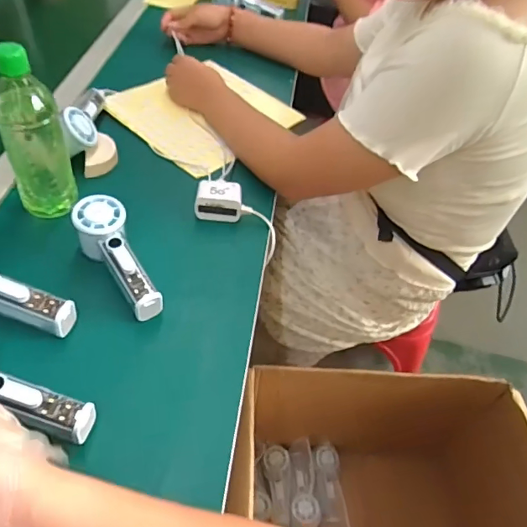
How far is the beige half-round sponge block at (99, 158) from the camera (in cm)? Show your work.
Endpoints: (99, 132), (99, 176)
Physical size ≈ 6.3 cm
Size in the image = 176 - 132 = 44 px
Focal length ≈ 480 px
Depth = focal length · physical size / size in the image = 480 · 6.3 / 44 = 68.7 cm
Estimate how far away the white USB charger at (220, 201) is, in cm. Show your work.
Endpoints: (194, 201), (242, 201)
Physical size ≈ 6.3 cm
Size in the image = 242 - 194 = 48 px
Depth = focal length · physical size / size in the image = 480 · 6.3 / 48 = 63.0 cm
